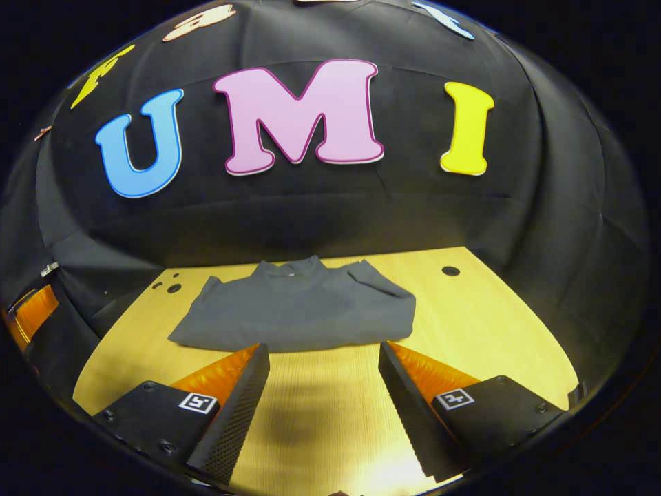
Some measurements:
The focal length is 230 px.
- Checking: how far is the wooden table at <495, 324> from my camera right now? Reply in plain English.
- It's roughly 34 centimeters from the lens.
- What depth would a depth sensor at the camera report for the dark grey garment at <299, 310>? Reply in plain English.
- It's about 46 centimeters away.
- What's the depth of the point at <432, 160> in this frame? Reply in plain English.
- Close to 47 centimeters.
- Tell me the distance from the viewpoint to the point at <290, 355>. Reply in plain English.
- Depth: 36 centimeters.
